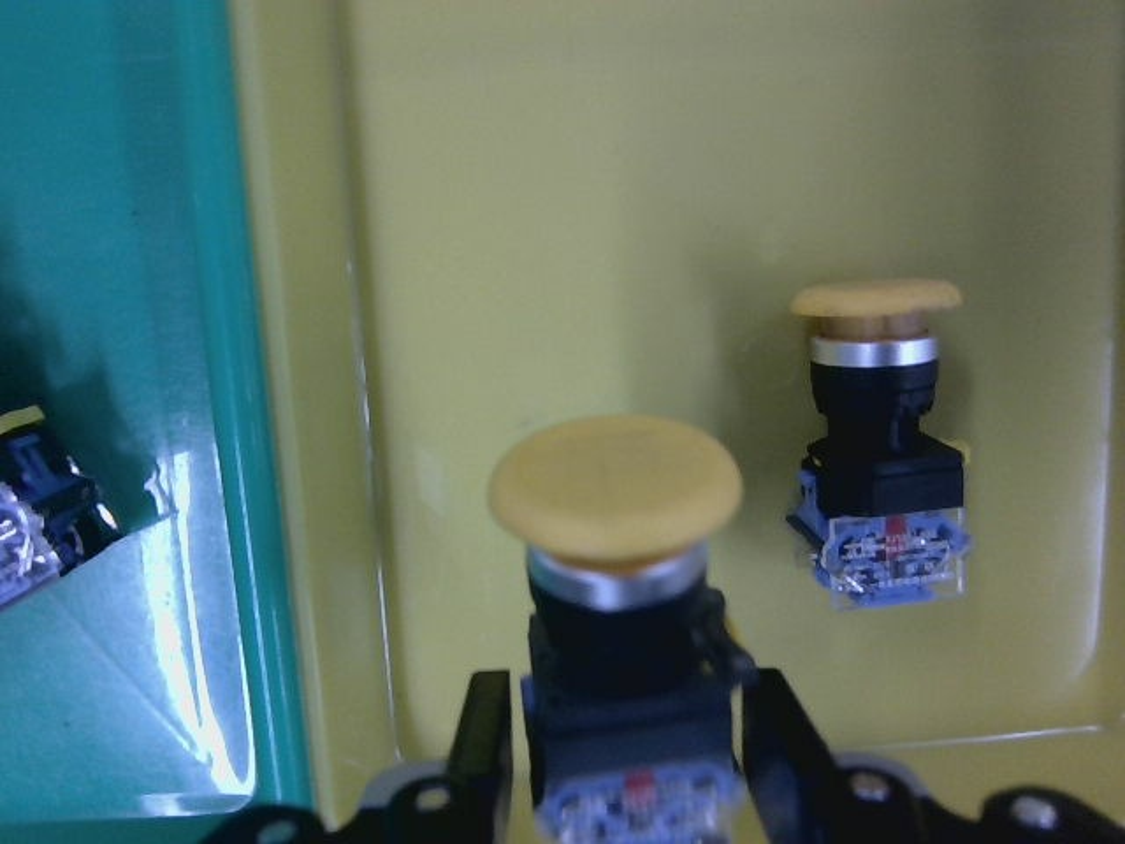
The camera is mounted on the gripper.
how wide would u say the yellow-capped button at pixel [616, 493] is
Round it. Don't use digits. Four centimetres
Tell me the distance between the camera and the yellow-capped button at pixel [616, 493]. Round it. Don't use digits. Thirteen centimetres
